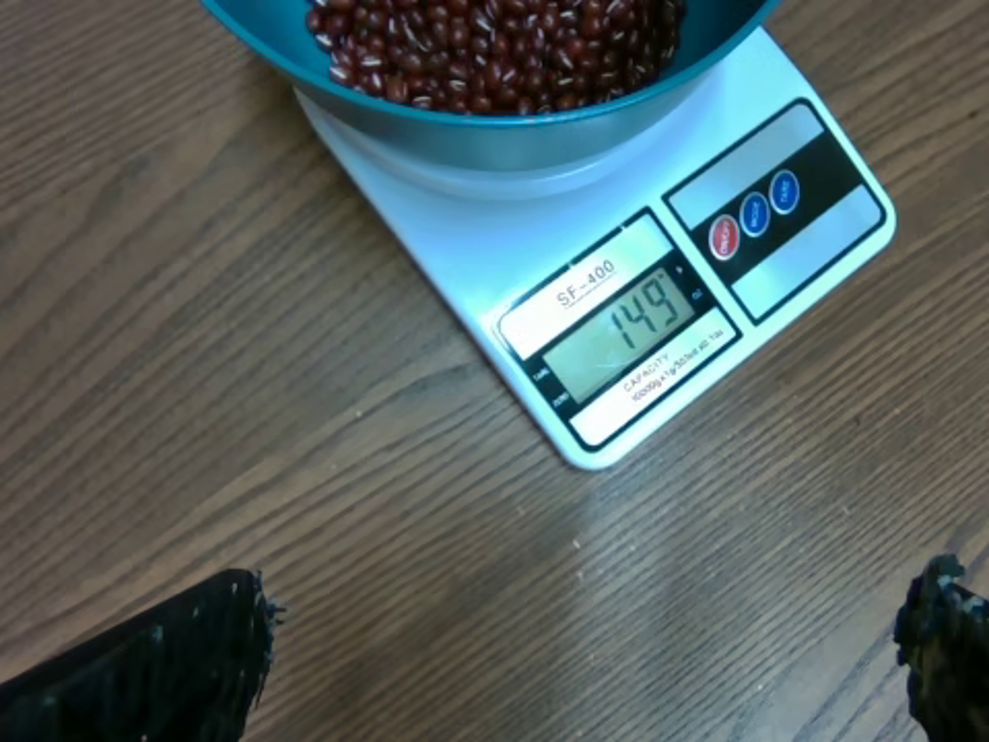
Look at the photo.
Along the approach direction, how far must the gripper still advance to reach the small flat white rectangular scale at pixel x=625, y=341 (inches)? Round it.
The small flat white rectangular scale at pixel x=625, y=341 is 5 in ahead.
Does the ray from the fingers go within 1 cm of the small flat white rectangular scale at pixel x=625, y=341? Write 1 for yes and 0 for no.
0
